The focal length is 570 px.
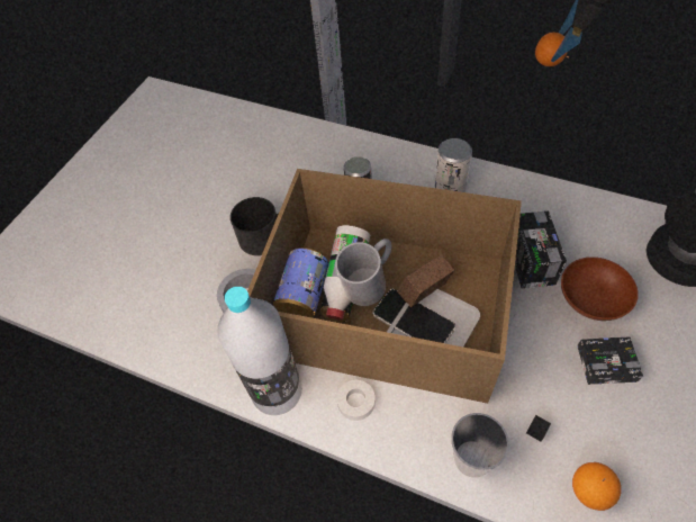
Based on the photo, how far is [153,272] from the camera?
1.140 m

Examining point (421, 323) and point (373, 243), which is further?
point (373, 243)

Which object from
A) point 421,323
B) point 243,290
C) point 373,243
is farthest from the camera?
point 373,243

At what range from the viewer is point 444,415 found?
0.939 meters

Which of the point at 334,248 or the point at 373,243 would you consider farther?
the point at 373,243

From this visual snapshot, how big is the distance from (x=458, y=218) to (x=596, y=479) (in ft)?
1.553

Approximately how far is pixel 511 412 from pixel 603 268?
1.097 ft

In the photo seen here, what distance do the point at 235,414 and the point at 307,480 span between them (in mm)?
919

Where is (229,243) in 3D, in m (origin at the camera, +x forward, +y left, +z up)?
(1.170, 0.241, 0.036)

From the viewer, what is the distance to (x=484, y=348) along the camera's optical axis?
39.35 inches

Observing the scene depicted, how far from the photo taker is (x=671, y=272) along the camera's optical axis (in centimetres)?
103.5

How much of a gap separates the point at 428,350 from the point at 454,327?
7.38 inches

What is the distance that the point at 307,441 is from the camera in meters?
0.929

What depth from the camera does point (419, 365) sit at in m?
0.889

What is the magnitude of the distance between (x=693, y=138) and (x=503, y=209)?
201.6 cm

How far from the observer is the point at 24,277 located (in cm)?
115.3

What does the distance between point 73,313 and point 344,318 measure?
0.523 m

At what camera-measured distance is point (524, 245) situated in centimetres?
102.2

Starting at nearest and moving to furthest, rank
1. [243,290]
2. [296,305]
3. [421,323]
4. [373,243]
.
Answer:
[243,290] → [296,305] → [421,323] → [373,243]

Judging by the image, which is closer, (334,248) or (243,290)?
(243,290)

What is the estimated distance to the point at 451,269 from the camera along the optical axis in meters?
1.030

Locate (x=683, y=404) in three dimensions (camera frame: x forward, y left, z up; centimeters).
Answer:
(92.4, -54.4, -23.3)

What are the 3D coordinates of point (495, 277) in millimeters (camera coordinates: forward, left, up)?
(1081, -279, -31)
